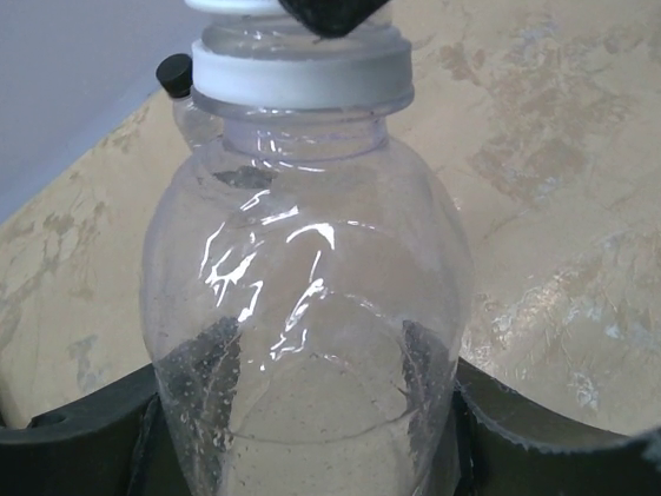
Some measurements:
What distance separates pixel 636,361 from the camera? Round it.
29 cm

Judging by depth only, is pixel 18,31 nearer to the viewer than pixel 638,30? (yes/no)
no

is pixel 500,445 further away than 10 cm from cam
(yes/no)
no

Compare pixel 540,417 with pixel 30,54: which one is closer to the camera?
pixel 540,417

